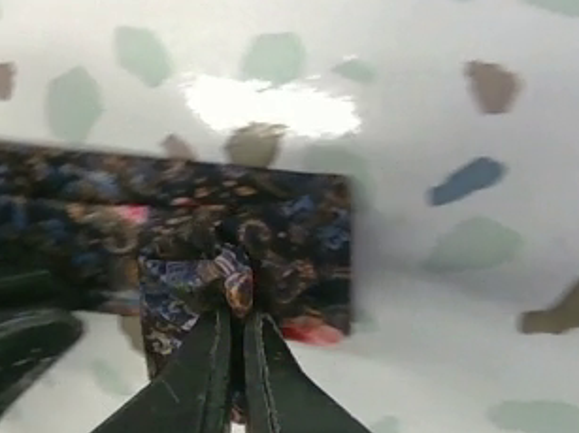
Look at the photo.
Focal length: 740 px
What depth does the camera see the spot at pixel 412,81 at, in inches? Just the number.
5.8

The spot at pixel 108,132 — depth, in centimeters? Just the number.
18.1

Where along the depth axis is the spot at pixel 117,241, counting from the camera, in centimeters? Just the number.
18.2

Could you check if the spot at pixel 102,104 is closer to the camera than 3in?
no

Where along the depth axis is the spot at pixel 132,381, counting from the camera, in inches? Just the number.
8.5

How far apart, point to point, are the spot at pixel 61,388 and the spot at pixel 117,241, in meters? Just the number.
0.075

